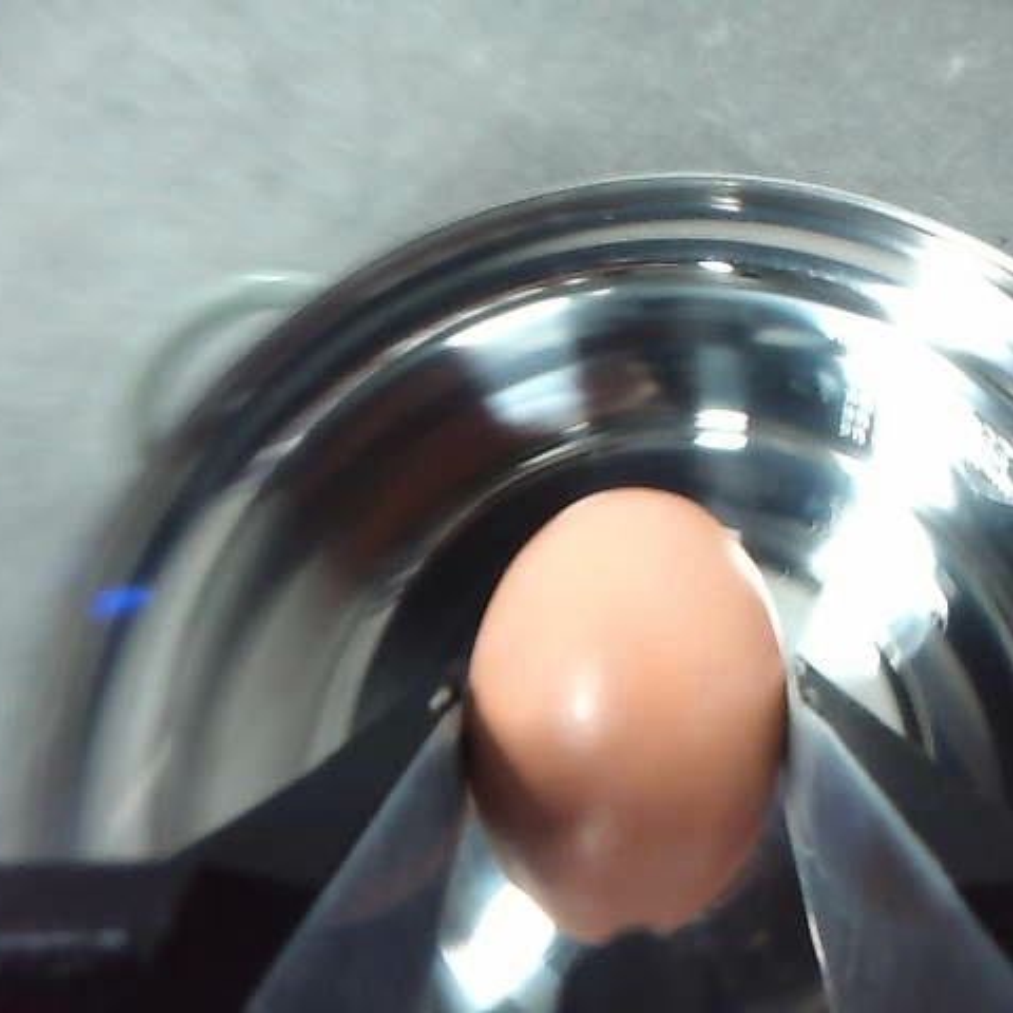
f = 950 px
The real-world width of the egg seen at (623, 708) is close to 3.9 cm.
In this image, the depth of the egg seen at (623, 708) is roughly 10.5 cm.
